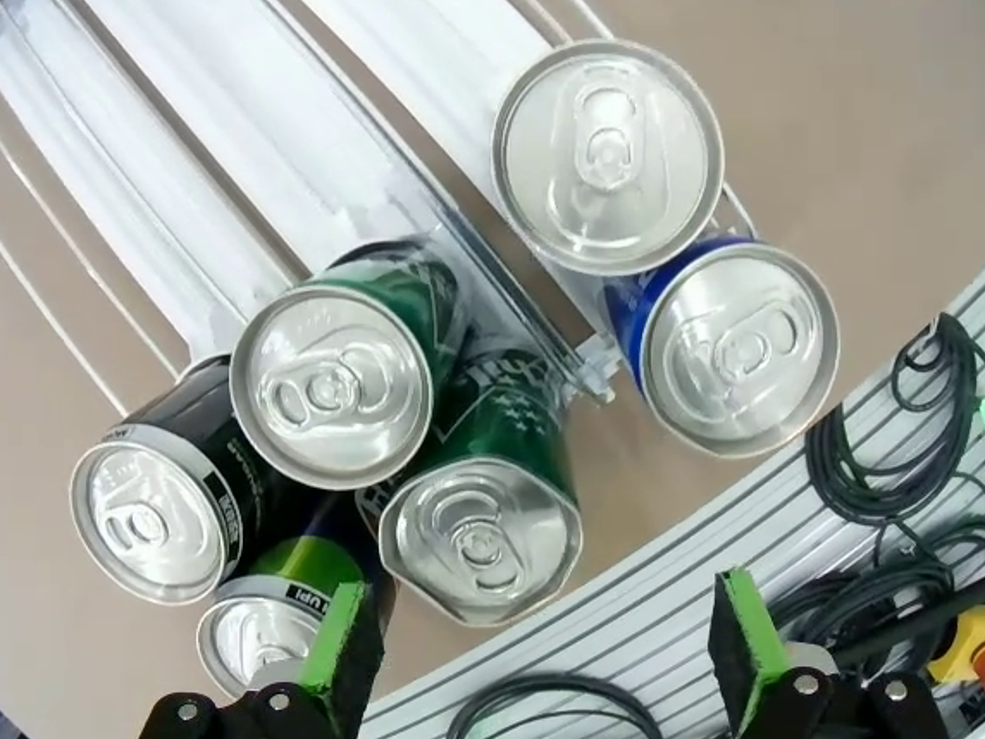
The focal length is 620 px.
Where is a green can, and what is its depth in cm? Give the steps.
Location: (343, 364)
Endpoints: (306, 281), (414, 454)
Apparent size = √((414 - 306)² + (454 - 281)²) = 204 px
Actual size ≈ 4.8 cm
Depth = focal length · actual size / apparent size = 620 · 4.8 / 204 = 14.6 cm
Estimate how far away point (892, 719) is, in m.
0.071
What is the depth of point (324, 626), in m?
0.123
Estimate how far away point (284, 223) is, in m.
0.268
